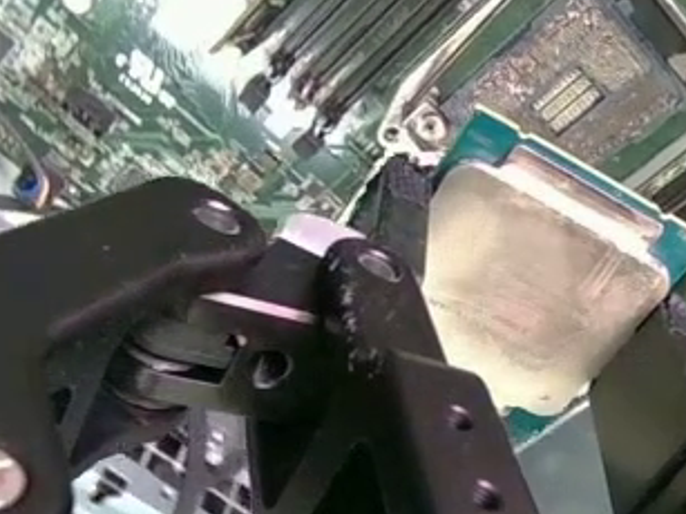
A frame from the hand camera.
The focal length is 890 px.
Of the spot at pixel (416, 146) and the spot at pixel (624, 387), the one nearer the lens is the spot at pixel (624, 387).
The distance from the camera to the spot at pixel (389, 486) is 8 cm.
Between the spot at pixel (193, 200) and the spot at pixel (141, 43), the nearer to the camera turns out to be the spot at pixel (193, 200).
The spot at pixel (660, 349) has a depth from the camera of 14 cm.
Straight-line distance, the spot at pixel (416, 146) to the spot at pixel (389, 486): 21 cm.
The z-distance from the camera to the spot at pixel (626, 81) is 26 cm.
